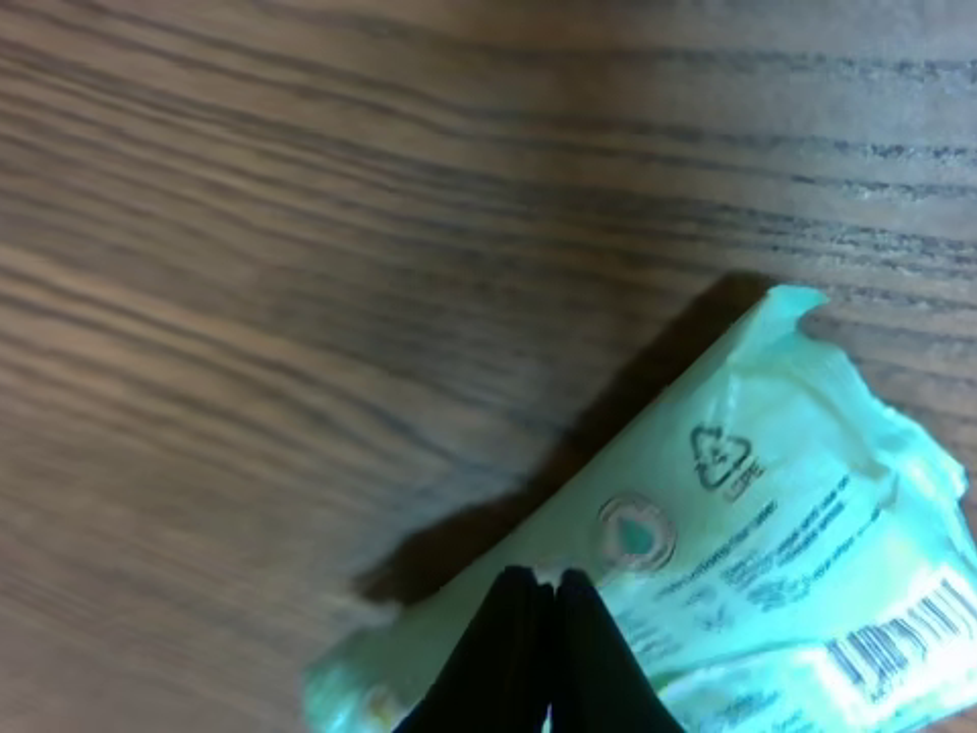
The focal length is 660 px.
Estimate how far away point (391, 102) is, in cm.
11.6
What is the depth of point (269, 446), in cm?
14.1
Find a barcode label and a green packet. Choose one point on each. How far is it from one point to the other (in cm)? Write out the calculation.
Barcode label: pixel (878, 652), depth ≈ 10.8 cm
Green packet: pixel (762, 526), depth ≈ 9.8 cm
Difference in the image plane ≈ 3.2 cm
Depth difference = 10.8 − 9.8 = 1.0 cm
Straight-line distance = √(difference in the image plane² + depth difference²) = √(3.2² + 1.0²) = 3.4 cm
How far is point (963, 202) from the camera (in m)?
0.105
